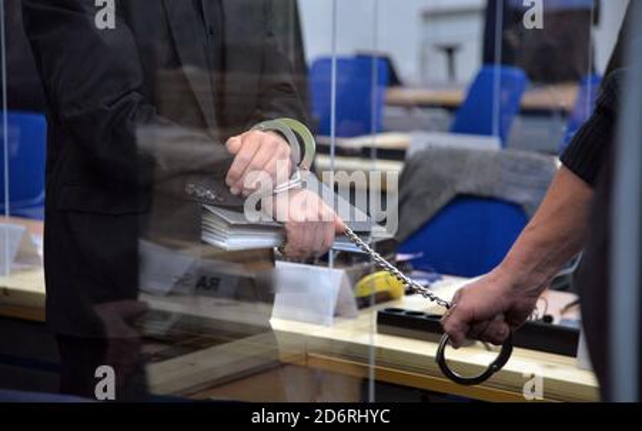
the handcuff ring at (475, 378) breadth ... 8 centimetres
